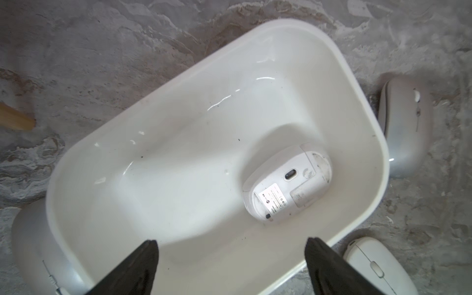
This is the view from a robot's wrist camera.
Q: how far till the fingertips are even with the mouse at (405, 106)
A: 118 mm.
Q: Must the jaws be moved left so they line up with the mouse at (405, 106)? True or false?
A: false
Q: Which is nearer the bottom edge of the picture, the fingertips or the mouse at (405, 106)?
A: The fingertips.
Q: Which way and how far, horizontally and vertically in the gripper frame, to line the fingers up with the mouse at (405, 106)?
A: Right 188 mm / up 48 mm.
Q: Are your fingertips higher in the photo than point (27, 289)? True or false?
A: True.
